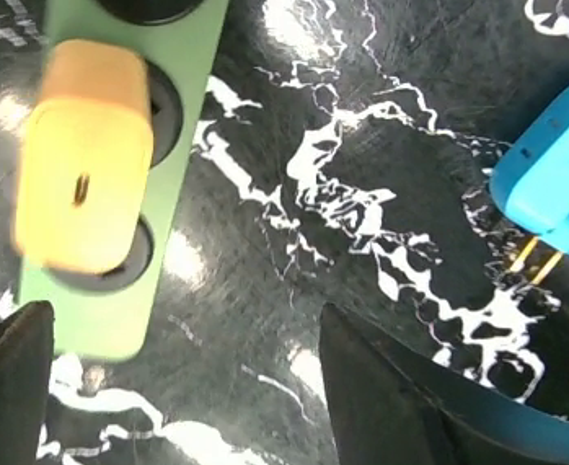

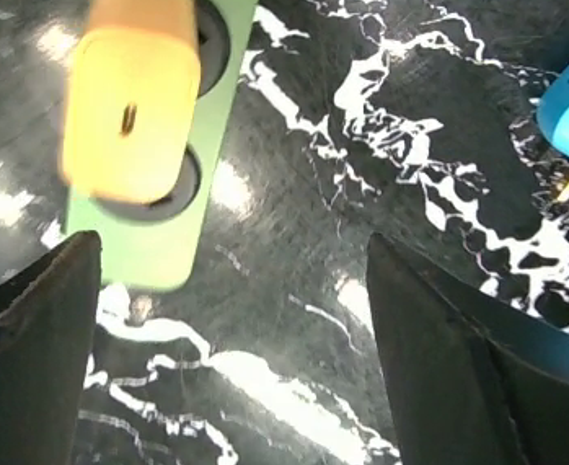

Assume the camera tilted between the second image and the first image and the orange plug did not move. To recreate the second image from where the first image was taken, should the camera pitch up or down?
Down.
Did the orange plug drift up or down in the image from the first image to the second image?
Up.
